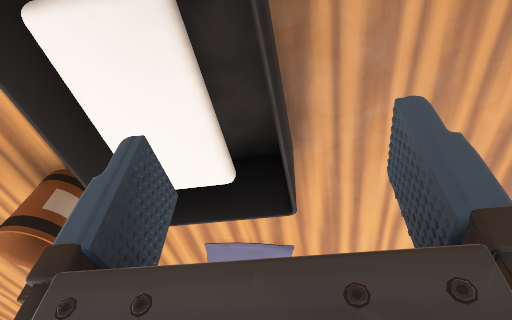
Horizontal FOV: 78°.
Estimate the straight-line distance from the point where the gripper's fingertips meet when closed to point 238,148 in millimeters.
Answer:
221

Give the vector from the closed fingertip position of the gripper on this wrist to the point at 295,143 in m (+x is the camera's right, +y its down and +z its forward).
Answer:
(0.038, -0.016, 0.217)

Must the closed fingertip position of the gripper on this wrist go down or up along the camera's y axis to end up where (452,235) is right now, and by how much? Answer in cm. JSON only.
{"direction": "down", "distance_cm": 2.1}

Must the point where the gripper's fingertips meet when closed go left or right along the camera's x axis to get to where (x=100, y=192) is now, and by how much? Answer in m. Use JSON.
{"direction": "left", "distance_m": 0.057}

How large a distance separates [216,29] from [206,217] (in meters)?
0.171

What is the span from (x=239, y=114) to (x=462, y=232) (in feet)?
0.852

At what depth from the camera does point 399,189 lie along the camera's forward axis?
0.389 feet

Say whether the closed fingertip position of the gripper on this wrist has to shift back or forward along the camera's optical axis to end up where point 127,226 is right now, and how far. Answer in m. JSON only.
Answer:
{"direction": "back", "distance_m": 0.023}

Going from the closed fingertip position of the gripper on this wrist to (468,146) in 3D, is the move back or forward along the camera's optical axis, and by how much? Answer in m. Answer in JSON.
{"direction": "back", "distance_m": 0.044}

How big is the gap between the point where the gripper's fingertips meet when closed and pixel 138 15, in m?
0.110

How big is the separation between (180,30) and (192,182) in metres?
0.123

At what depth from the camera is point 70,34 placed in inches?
7.07

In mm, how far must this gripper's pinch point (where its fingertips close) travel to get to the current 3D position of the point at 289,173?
126

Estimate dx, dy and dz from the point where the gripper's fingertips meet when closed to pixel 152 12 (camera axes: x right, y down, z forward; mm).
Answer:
(-61, -77, 38)

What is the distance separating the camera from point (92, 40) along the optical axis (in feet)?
0.596

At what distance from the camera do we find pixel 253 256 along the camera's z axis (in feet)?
1.690

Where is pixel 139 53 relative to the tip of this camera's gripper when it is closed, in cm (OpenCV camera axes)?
(-7.4, -6.0, 5.5)

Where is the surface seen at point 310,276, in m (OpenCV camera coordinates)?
(0.011, 0.023, 0.062)

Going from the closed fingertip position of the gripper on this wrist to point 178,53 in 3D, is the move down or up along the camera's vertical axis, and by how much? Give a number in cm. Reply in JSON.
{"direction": "up", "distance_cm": 6.0}

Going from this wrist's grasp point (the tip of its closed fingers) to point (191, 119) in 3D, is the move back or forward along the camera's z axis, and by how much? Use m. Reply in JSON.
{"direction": "forward", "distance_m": 0.086}
